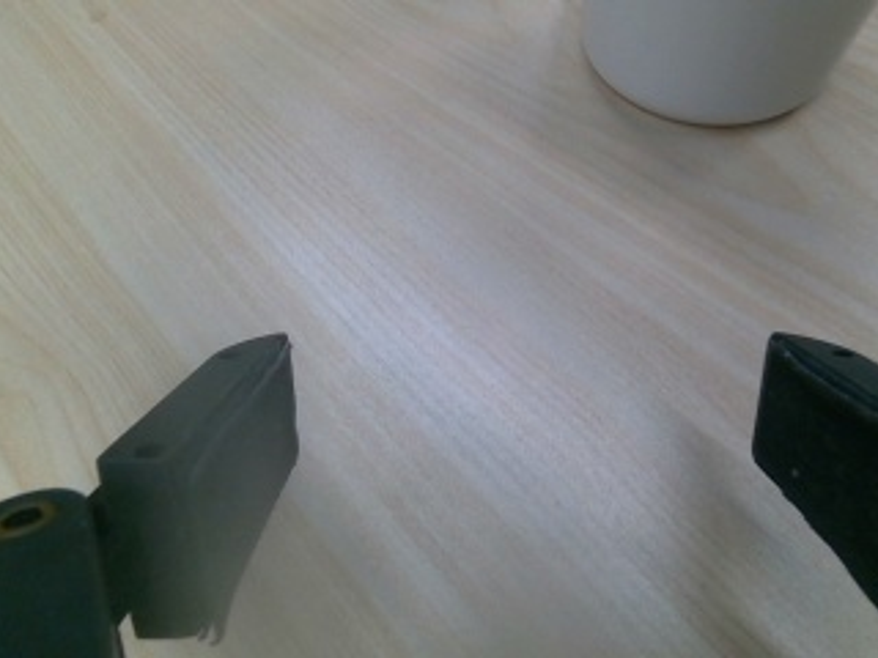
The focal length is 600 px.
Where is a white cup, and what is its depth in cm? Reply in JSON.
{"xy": [720, 61], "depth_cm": 13.4}
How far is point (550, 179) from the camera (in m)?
0.152
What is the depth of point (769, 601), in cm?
10.6
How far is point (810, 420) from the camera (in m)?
0.081
